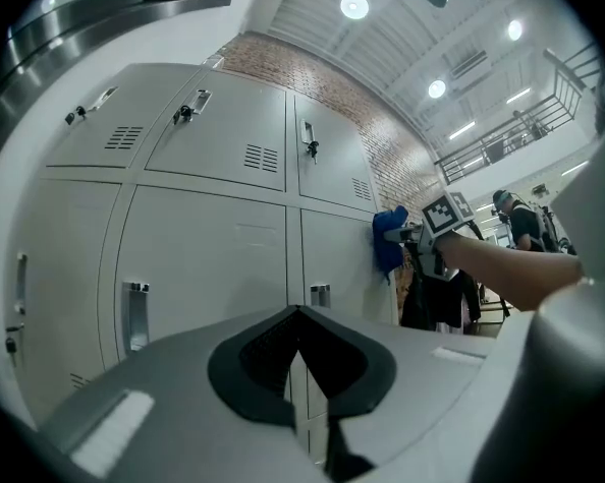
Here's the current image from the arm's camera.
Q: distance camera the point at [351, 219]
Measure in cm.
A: 36.1
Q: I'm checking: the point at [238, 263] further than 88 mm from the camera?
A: yes
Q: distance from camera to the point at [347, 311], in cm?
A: 29.2
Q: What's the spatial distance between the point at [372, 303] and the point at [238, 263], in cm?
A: 30.0
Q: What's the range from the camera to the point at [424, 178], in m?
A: 2.717
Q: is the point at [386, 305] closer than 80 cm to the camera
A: yes
